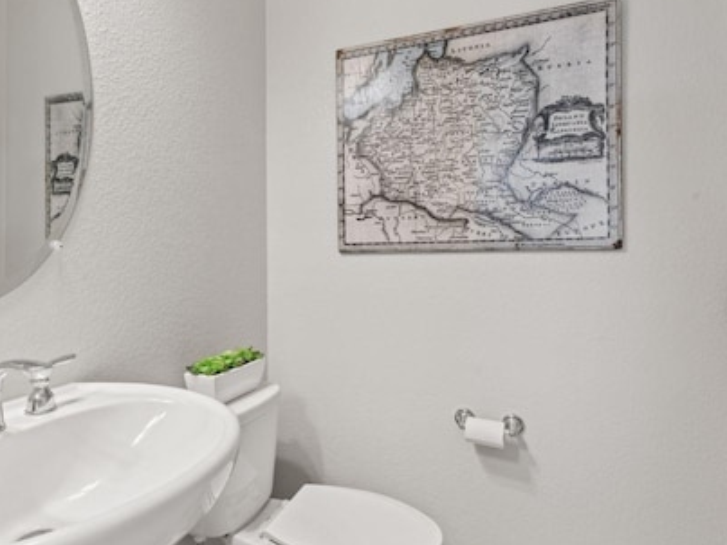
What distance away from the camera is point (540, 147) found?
149cm

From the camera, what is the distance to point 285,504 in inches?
55.2

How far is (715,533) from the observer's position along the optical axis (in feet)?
4.63

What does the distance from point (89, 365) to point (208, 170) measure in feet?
2.18

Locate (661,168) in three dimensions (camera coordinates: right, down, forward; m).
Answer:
(0.80, -0.28, 1.41)

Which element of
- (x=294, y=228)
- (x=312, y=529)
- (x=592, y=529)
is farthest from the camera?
(x=294, y=228)

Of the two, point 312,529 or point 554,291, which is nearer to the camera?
point 312,529

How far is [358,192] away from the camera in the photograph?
1.68m

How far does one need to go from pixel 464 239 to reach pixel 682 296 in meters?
0.59

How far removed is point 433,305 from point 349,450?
0.59 meters

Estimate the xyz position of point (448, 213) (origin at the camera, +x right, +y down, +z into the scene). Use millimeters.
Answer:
(263, -188, 1597)

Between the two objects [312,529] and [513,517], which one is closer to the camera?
[312,529]

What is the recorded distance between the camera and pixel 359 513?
53.3 inches

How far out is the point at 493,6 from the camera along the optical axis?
1527 mm

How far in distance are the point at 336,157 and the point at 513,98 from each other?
592 mm

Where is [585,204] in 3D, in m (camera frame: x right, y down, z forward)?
(0.62, -0.19, 1.46)

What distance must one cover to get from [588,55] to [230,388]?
1358 mm

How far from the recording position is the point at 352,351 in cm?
173

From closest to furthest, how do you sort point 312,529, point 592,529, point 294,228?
point 312,529, point 592,529, point 294,228

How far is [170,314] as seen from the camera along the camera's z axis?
1.33 m

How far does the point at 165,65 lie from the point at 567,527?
1.75 meters

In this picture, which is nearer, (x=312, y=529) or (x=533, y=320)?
(x=312, y=529)

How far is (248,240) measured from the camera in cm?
169
